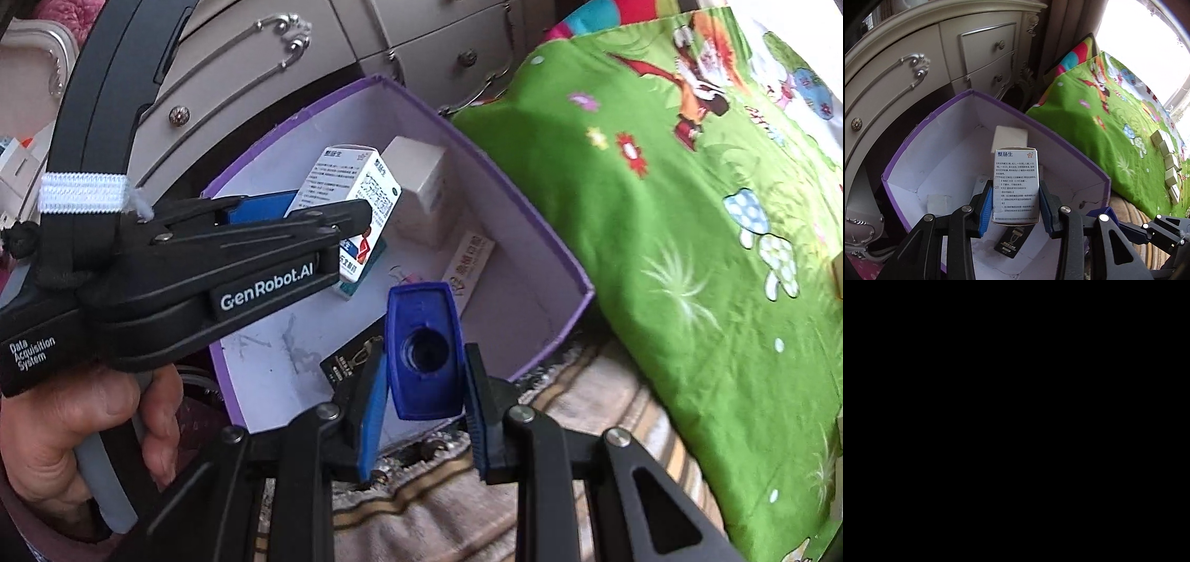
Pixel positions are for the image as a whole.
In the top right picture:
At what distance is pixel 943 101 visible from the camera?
27.4 cm

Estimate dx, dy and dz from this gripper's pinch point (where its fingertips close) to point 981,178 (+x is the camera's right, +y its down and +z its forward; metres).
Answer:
(-0.062, 0.021, 0.106)

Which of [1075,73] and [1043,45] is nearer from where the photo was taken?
[1075,73]

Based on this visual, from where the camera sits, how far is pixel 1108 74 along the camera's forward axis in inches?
14.82

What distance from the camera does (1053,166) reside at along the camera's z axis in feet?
0.824

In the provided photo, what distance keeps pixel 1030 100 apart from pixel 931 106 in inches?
19.10

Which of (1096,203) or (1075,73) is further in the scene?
(1075,73)

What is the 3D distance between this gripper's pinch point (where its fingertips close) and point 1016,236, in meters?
0.126

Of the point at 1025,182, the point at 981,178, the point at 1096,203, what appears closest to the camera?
the point at 1025,182

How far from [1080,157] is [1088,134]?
0.039 meters

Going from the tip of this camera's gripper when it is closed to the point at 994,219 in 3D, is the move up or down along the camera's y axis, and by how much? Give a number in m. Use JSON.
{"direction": "down", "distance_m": 0.022}

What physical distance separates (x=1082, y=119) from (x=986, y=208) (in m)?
0.187

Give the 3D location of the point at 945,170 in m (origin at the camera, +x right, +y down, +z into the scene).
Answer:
(-0.155, 0.048, 0.263)

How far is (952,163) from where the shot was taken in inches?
10.70

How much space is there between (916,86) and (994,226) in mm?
321

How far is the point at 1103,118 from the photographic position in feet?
0.746

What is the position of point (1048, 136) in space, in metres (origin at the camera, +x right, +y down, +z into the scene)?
(0.052, -0.018, 0.200)

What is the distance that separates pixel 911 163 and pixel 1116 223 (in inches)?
12.72

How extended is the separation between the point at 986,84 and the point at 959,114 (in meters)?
0.153

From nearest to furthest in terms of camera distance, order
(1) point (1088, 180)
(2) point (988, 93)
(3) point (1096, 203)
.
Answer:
(3) point (1096, 203)
(1) point (1088, 180)
(2) point (988, 93)

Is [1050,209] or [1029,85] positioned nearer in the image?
[1050,209]

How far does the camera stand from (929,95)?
234mm

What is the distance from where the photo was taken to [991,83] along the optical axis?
357mm

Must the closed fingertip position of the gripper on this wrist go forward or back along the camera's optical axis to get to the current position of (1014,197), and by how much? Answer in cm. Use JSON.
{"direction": "back", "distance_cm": 2.6}

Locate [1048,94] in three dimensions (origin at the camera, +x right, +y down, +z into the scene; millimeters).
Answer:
(61, -99, 222)

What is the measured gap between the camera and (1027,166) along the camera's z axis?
11.8cm

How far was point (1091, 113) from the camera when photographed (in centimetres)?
19.8
